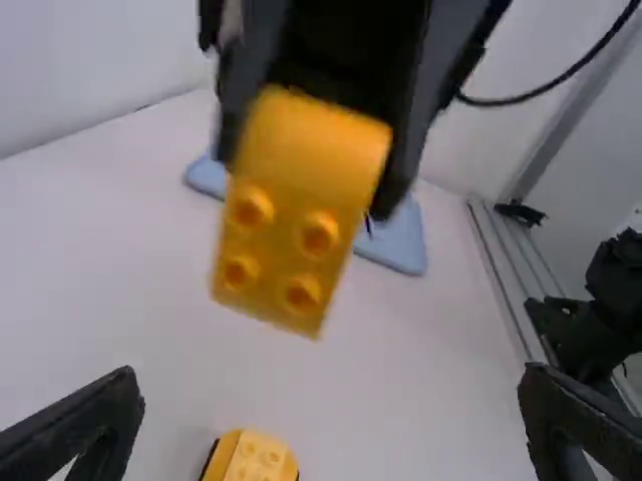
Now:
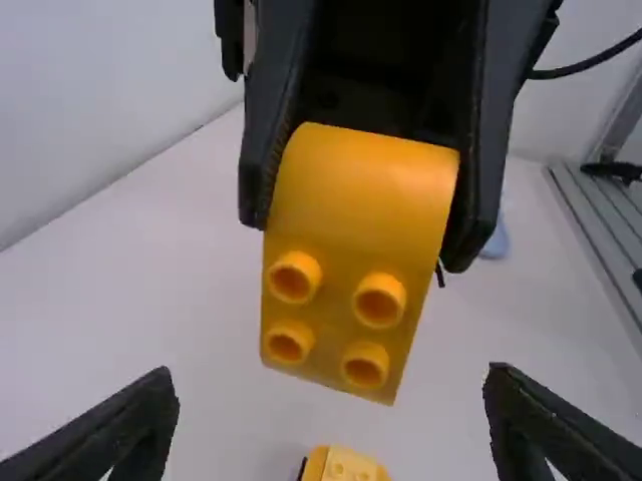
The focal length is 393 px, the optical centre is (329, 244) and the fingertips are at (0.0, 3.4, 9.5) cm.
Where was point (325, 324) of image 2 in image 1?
[271, 255]
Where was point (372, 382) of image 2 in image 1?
[304, 308]
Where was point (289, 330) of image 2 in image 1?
[242, 259]
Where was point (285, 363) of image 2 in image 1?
[234, 289]
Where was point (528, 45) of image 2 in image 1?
[458, 54]
